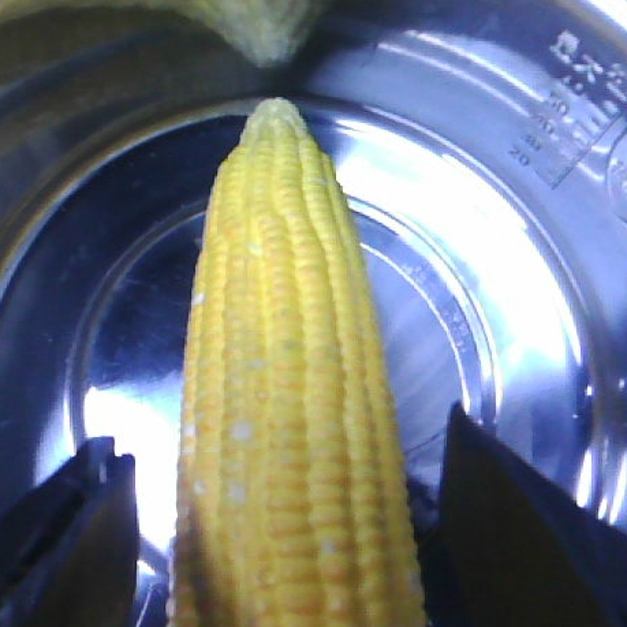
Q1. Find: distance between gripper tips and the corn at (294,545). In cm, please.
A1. 1.3cm

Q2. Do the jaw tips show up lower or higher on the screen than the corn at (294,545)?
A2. higher

